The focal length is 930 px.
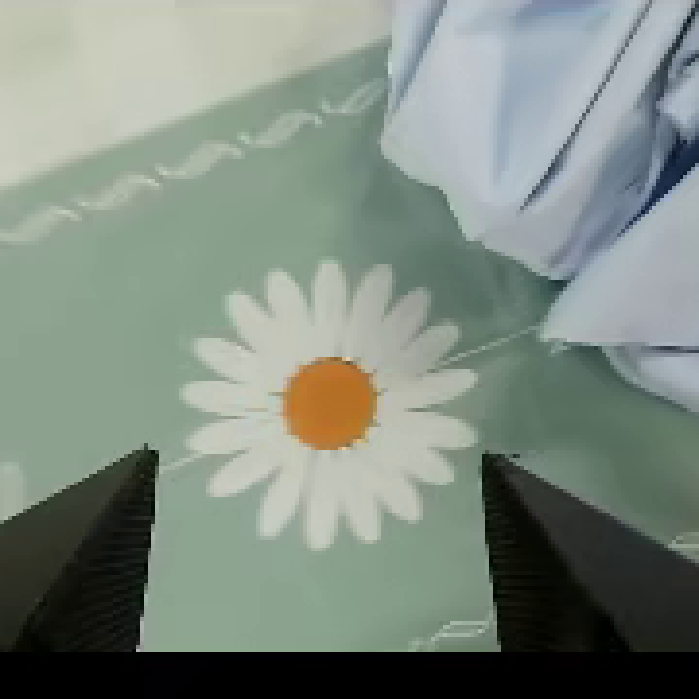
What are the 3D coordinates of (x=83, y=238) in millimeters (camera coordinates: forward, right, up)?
(372, -107, 44)

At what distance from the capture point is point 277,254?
378 mm

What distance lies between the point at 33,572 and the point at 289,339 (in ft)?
0.98

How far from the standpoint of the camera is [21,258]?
370mm

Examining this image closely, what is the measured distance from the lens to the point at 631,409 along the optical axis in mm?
397

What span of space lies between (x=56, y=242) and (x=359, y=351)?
13.0 cm

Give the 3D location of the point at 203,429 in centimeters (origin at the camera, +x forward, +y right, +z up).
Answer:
(38.3, -6.0, -3.3)

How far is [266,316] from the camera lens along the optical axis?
1.246ft

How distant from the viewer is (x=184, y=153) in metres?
0.37

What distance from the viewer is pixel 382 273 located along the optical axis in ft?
1.25

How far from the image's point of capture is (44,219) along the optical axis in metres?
0.37

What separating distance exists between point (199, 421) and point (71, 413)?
0.170ft

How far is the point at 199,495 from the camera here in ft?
1.27

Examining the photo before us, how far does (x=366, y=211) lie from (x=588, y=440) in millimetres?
134

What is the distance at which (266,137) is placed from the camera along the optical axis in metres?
0.38

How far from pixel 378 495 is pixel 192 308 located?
10.9cm

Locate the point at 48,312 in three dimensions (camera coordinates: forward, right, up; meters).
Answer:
(0.373, -0.121, 0.015)

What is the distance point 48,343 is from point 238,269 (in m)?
0.08
